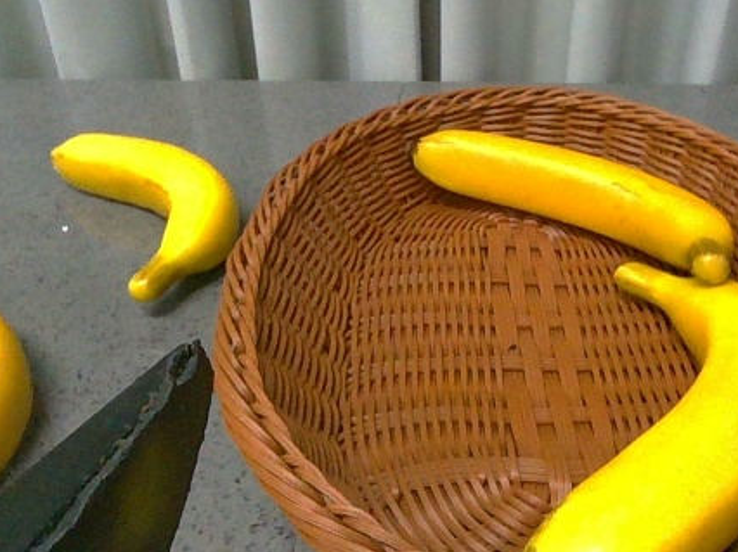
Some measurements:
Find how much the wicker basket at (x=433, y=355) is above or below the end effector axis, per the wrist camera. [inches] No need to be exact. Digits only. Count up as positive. -6
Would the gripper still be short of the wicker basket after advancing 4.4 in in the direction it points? yes
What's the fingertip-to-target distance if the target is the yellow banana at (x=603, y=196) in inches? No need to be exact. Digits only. 11
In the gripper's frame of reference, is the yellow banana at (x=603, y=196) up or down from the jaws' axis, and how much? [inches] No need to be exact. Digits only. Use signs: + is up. -4
